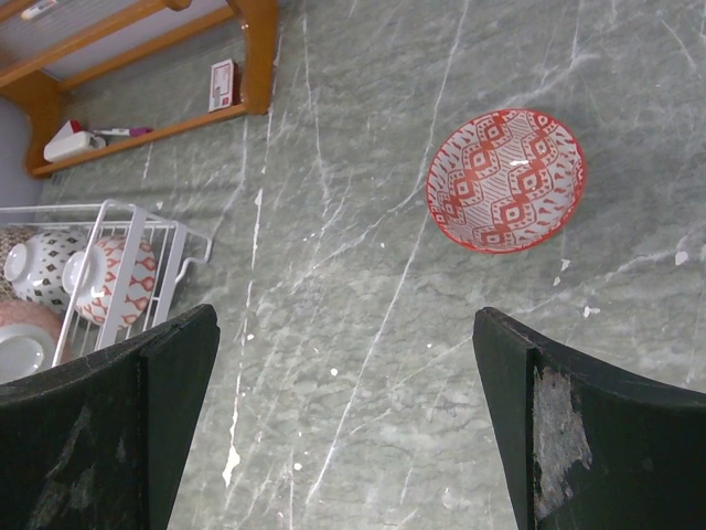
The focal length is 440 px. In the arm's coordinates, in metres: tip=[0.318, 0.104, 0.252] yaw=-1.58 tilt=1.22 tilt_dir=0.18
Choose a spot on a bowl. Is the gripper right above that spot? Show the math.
Bowl: at (505, 181)
Going straight down, the gripper lands at: (492, 359)
Gap right in the picture ≈ 0.026 m
Gap up in the picture ≈ 0.149 m
Picture right, in the arm's axes = (cos(yaw), sin(yaw)) = (cos(-1.58), sin(-1.58)) = (-0.009, -1.000)
Picture up, in the arm's axes = (-sin(yaw), cos(yaw)) = (1.000, -0.009)
Move = gap right · picture right + gap up · picture up = 0.026 · (-0.009, -1.000) + 0.149 · (1.000, -0.009) = (0.149, -0.027) m
Target = tip + move = (0.318, 0.104) + (0.149, -0.027) = (0.467, 0.077) m
Distance to move = √(0.149² + (-0.027)²) = 0.151 m
Lined up (within 0.02 m)? 0.151 ≥ 0.02, so no
